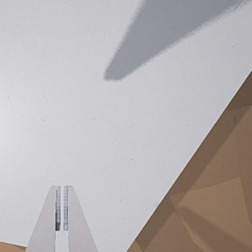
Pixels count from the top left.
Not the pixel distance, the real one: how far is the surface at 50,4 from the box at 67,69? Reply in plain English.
The estimated distance from the box at 67,69 to the surface at 50,4 is 1.4 inches.

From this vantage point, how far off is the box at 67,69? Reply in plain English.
The camera is separated from the box at 67,69 by 5.5 inches.

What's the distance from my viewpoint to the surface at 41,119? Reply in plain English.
From the lens, the surface at 41,119 is about 5.9 inches away.

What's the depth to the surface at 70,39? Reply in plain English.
The camera sees the surface at 70,39 at a depth of 5.3 inches.

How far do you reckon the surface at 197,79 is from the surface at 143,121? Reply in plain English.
A straight line from the surface at 197,79 to the surface at 143,121 would be 1.5 inches long.

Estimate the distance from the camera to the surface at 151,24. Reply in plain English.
The surface at 151,24 sits 5.5 inches from the camera.

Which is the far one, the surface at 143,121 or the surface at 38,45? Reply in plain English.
Comparing the surface at 143,121 with the surface at 38,45, the object at greater depth is the surface at 143,121.

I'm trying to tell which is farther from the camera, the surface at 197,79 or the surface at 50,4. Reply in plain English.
Of the pair the surface at 197,79 and the surface at 50,4, the one farther out is the surface at 197,79.

